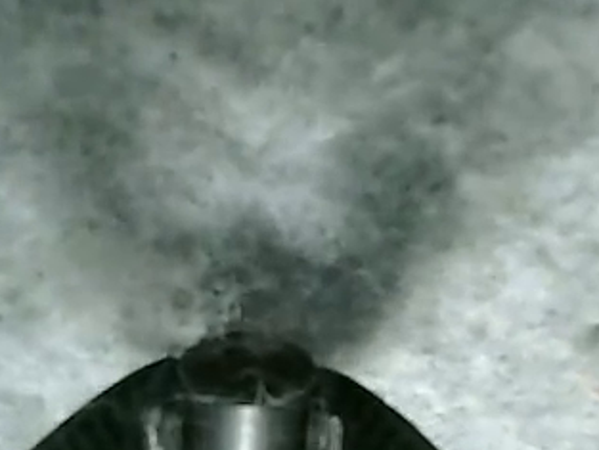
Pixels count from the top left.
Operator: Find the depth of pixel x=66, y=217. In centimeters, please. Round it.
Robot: It's roughly 12 cm from the lens.
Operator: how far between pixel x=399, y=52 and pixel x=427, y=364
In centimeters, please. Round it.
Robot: I get 5 cm.
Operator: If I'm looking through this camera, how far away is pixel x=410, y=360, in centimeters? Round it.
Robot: Roughly 13 cm.
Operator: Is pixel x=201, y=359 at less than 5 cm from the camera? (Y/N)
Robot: N
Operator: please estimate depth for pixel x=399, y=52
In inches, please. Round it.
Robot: Depth: 4 in.
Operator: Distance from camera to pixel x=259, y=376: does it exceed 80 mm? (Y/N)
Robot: Y
